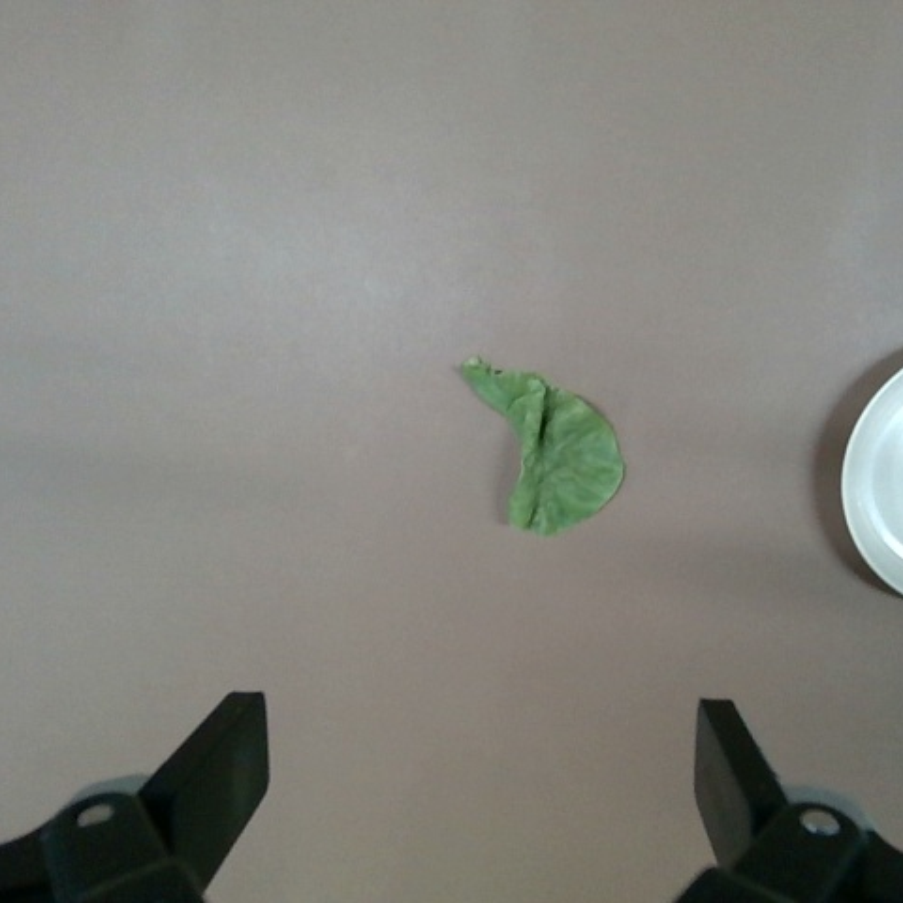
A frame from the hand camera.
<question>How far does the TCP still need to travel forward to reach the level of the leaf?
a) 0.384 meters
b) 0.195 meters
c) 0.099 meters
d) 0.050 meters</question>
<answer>a</answer>
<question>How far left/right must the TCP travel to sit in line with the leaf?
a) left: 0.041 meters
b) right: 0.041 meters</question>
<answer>b</answer>
